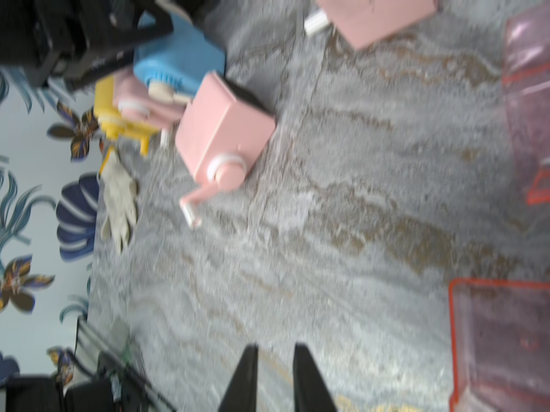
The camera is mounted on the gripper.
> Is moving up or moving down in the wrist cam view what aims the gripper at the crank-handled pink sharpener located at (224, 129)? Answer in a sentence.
I'd say up.
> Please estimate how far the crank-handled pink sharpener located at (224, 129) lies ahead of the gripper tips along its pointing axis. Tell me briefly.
About 15.2 cm.
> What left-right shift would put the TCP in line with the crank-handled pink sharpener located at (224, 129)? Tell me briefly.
About 4.5 cm left.
